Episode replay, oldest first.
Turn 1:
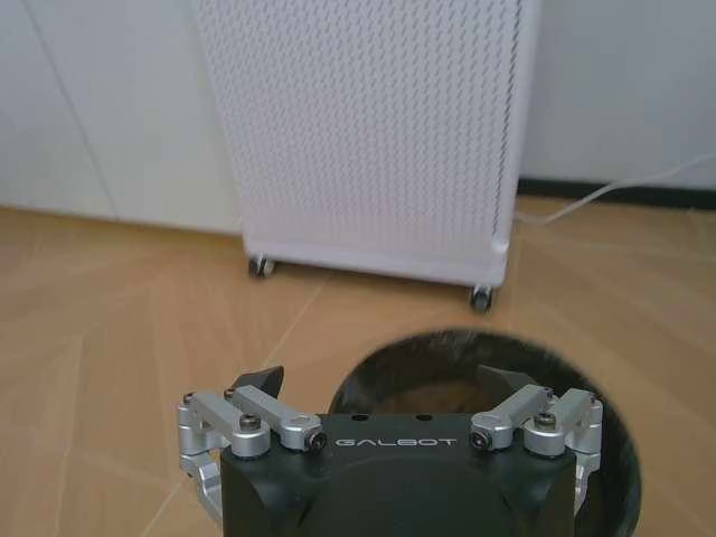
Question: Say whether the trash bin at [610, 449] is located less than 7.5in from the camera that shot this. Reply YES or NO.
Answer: NO.

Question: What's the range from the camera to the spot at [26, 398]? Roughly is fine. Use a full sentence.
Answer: From the lens, the spot at [26, 398] is about 30in away.

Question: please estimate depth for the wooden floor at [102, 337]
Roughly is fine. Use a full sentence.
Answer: The camera's distance to the wooden floor at [102, 337] comes out to 35in.

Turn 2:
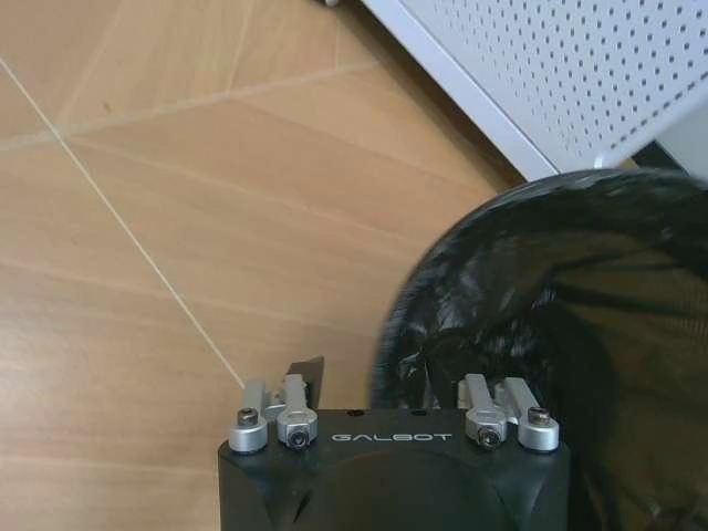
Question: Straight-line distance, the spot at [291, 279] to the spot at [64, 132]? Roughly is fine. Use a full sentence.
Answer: distance from the spot at [291, 279] to the spot at [64, 132] is roughly 10in

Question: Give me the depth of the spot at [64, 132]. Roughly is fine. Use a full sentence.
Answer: The scene depth at the spot at [64, 132] is 17in.

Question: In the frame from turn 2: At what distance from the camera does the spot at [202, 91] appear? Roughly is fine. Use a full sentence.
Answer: The distance between the lens and the spot at [202, 91] is 21in.

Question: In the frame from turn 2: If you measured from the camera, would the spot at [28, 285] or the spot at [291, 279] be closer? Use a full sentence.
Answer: Comparing the spot at [28, 285] and the spot at [291, 279], the smaller distance from the camera belongs to the spot at [28, 285].

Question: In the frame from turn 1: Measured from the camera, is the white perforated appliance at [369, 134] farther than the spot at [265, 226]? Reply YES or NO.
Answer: NO.

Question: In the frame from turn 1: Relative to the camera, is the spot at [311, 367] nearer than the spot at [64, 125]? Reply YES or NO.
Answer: YES.

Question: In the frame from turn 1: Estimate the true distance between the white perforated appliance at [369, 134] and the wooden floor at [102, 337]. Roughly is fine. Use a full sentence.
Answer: distance from the white perforated appliance at [369, 134] to the wooden floor at [102, 337] is roughly 26in

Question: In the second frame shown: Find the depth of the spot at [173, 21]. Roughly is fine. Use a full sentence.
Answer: In camera coordinates, the spot at [173, 21] has a depth of 22in.

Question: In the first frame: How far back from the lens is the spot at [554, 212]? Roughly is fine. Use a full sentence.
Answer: The estimated depth of the spot at [554, 212] from the camera is 46in.

